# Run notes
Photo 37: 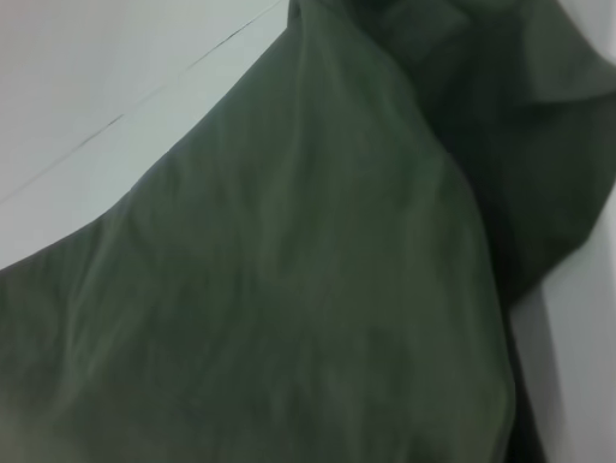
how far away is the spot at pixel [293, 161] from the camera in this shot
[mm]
Approximately 321 mm.

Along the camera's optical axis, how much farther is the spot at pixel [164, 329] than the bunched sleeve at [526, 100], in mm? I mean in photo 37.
Approximately 96 mm.

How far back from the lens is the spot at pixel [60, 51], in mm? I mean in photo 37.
Approximately 622 mm.

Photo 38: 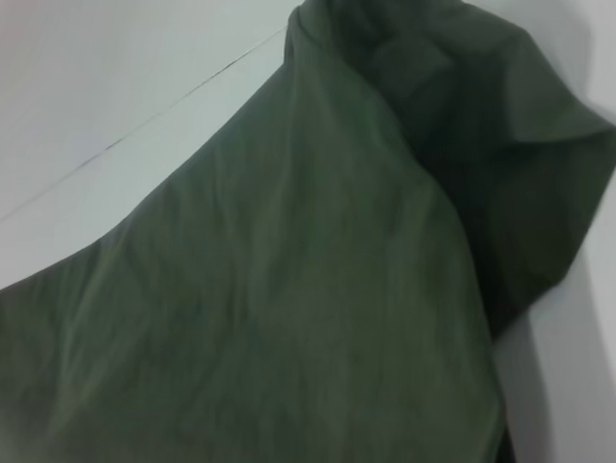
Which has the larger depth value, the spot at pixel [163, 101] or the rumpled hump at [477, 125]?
The spot at pixel [163, 101].

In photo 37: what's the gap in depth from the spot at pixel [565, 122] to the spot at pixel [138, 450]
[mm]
Approximately 78 mm.

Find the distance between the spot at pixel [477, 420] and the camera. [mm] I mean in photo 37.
Approximately 219 mm.

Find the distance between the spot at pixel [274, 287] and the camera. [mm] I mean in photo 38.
Approximately 315 mm.

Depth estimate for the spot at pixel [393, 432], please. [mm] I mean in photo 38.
Approximately 247 mm.

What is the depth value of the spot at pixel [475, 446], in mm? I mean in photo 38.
Approximately 225 mm.

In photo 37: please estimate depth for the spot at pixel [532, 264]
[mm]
Approximately 235 mm.

